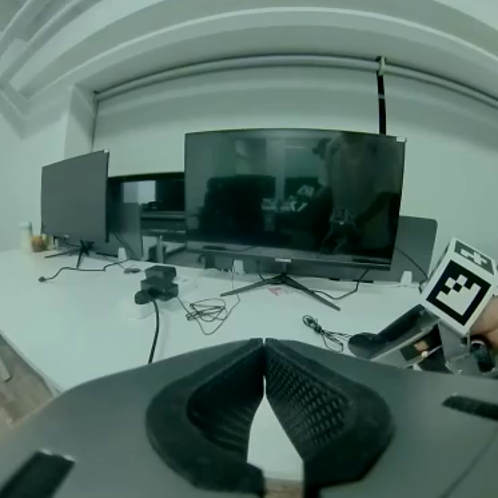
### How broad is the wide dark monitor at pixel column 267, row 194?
35.9 cm

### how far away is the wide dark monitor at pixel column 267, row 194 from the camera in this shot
54.1 cm

